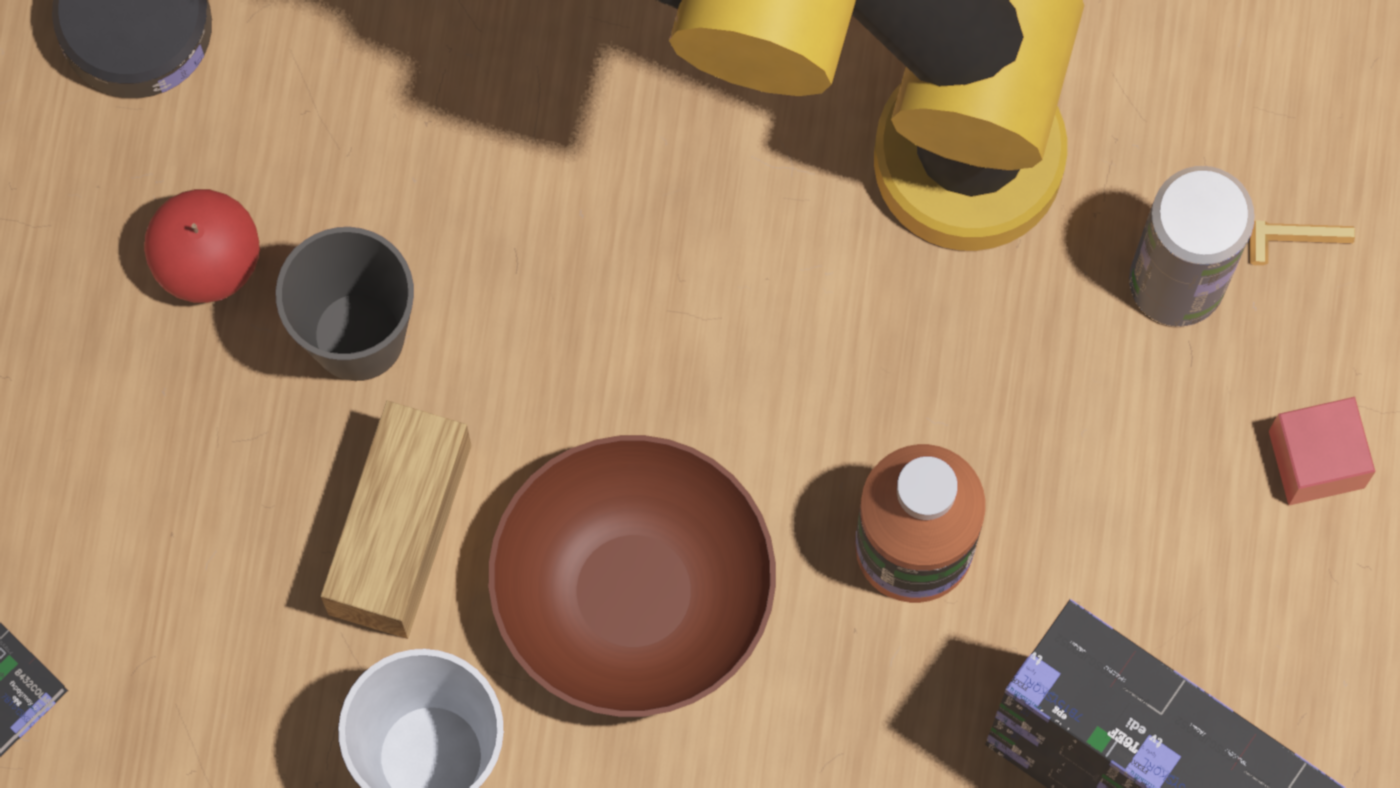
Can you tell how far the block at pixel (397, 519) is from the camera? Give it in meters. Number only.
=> 2.30
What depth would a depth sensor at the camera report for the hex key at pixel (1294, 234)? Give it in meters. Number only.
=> 2.39
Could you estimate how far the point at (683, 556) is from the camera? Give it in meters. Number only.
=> 2.35
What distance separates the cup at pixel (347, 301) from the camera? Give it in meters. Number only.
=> 2.38
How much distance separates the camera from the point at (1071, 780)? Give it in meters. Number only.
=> 2.26
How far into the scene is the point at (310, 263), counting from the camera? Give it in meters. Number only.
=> 2.32
